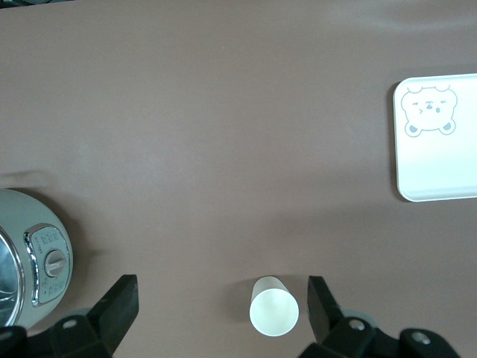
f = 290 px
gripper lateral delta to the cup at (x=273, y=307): right: 2.4 inches
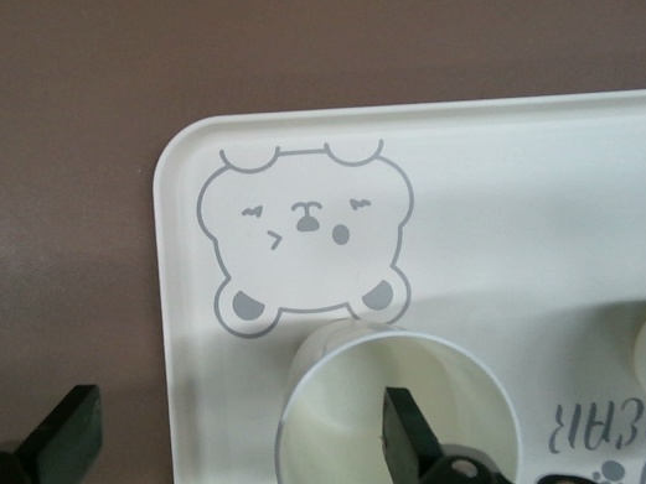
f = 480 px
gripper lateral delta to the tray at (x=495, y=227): right: 4.7 inches
